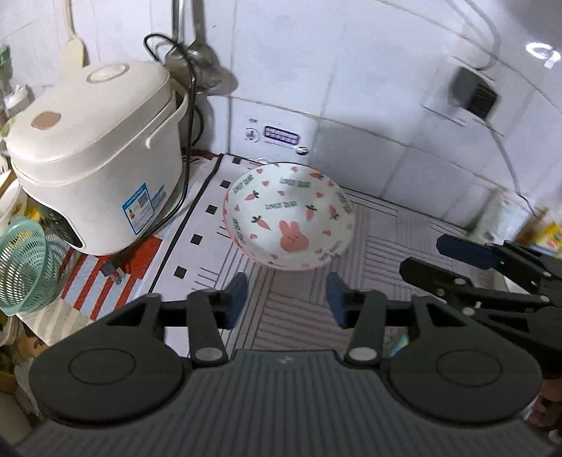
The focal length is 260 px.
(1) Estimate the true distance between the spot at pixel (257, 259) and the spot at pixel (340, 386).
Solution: 12.1 inches
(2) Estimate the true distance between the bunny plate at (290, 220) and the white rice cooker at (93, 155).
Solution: 11.6 inches
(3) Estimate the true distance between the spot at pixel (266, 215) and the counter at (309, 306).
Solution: 6.2 inches
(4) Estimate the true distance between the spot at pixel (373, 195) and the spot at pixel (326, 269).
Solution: 7.7 inches
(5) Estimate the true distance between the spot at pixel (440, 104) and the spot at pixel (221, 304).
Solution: 15.2 inches
